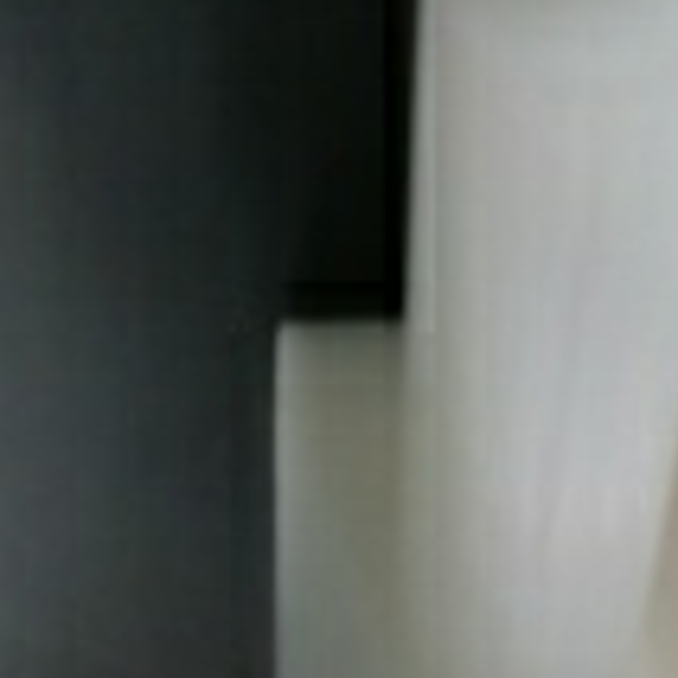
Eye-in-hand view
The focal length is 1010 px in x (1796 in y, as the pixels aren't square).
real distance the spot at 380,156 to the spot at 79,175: 2 cm
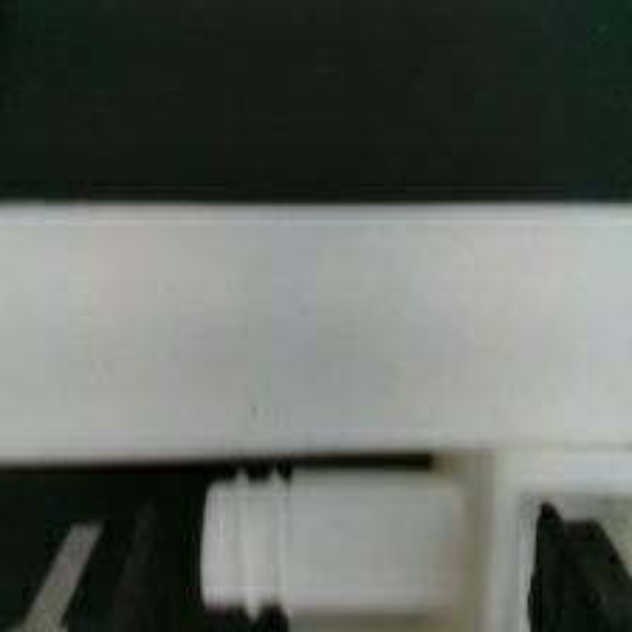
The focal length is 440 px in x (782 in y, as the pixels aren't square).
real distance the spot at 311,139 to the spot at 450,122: 3 cm
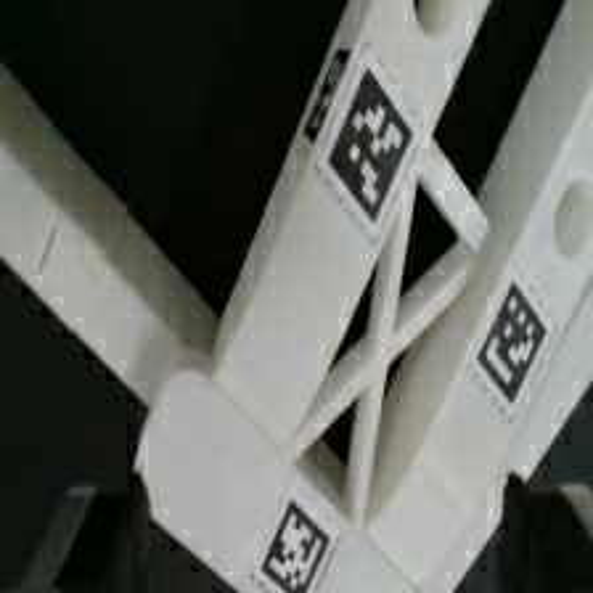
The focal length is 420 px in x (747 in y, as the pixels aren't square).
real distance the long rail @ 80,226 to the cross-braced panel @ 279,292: 7 cm
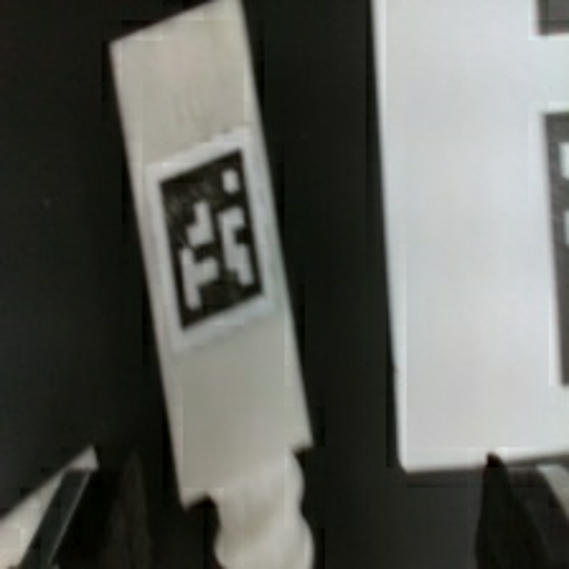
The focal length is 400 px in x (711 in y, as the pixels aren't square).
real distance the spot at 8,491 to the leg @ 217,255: 8 cm
